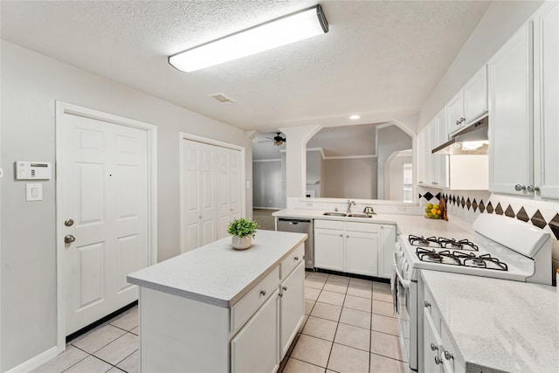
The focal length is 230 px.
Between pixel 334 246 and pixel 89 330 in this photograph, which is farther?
pixel 334 246

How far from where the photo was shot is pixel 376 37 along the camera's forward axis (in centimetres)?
159

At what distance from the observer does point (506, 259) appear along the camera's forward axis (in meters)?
1.37

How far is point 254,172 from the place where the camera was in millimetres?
10297

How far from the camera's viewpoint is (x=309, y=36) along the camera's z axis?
1.47 m

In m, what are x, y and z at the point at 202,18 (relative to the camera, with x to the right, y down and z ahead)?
(-0.48, -1.03, 1.40)

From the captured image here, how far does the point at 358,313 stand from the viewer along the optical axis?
93.6 inches

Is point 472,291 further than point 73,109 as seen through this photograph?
No

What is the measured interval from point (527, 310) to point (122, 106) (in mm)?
3266

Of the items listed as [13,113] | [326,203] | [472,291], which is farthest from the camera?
[326,203]

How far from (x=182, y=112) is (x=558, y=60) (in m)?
3.24

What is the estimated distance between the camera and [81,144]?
2061 millimetres

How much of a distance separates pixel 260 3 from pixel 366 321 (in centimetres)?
271

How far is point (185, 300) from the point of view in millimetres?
1133

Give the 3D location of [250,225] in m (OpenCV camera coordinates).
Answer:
(-0.22, 0.30, 1.72)

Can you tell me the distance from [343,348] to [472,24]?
8.25 feet

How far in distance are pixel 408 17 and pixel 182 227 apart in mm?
3116

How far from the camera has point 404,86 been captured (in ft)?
7.96

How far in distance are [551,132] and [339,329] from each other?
204 centimetres

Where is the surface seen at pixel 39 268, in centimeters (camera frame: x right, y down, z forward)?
(-184, 63, 174)

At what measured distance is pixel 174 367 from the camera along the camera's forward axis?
1.17 metres

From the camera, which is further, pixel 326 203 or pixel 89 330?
pixel 326 203

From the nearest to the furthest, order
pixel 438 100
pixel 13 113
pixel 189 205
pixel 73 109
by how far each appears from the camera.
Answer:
pixel 13 113 → pixel 73 109 → pixel 438 100 → pixel 189 205
